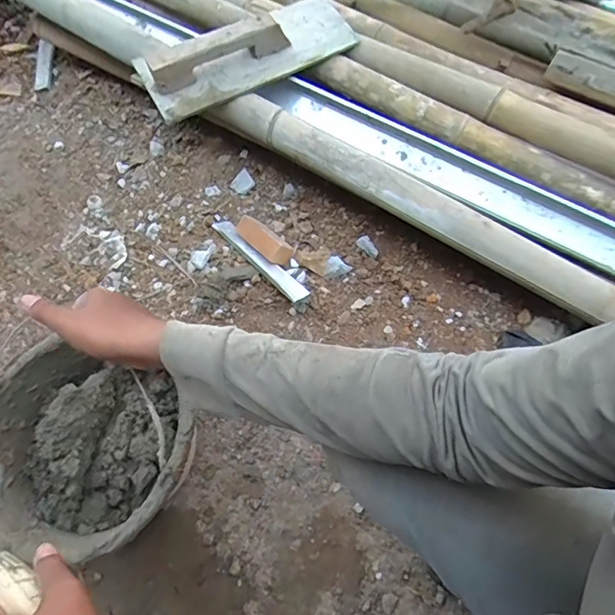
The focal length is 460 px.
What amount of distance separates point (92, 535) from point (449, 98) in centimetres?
86.2

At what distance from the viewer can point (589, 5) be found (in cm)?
90.5

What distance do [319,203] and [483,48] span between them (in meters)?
0.49

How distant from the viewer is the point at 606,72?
85.3 centimetres

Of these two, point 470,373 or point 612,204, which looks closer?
point 470,373

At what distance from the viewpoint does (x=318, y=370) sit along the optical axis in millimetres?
387

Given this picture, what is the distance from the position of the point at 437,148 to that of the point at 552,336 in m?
0.38

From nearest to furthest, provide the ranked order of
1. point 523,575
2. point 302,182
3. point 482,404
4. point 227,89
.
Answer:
point 482,404, point 523,575, point 227,89, point 302,182

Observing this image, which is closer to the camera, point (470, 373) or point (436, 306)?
point (470, 373)

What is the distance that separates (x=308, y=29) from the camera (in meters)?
0.83

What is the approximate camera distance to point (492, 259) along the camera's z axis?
0.70 meters

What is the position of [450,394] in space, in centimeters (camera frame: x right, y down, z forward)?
(11.1, 6.7, 35.6)

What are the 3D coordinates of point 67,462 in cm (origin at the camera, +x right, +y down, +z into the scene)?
(-29.4, 19.0, 56.7)

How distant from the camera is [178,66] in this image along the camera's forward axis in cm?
74.2

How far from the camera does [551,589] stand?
15.89 inches

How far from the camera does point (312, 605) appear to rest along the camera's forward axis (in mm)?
673

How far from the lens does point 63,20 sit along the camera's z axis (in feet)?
2.85

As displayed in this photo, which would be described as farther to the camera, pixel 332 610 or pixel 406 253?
pixel 406 253

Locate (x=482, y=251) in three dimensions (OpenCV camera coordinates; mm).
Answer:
(271, -88, 709)

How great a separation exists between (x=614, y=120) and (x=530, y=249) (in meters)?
0.38

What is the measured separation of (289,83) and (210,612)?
870mm

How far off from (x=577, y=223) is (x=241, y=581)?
756 mm

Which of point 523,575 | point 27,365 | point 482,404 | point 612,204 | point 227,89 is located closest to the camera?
point 482,404
